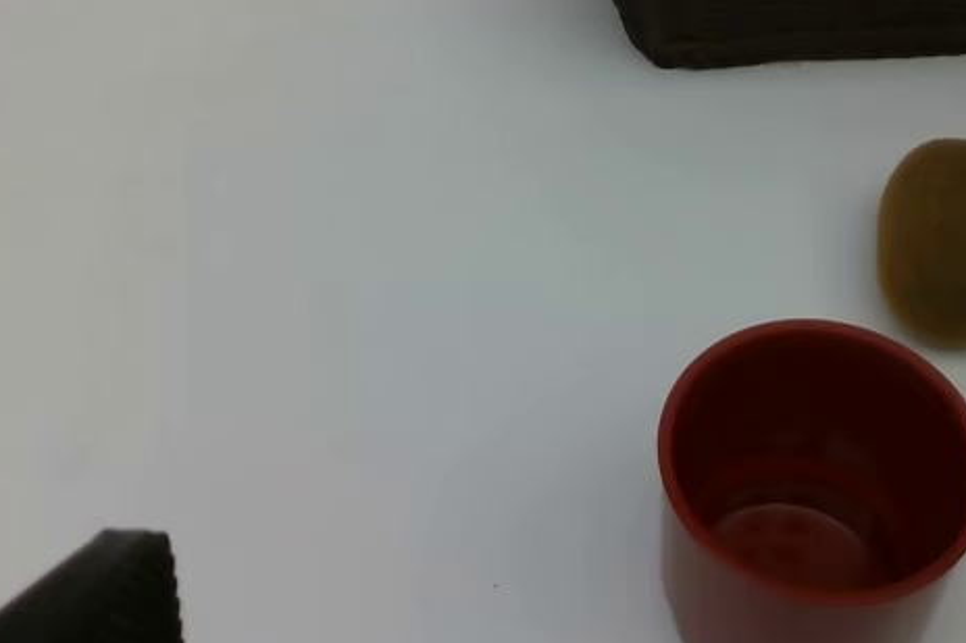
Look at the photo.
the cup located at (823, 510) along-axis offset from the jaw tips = 233 mm.
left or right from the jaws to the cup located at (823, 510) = Right.
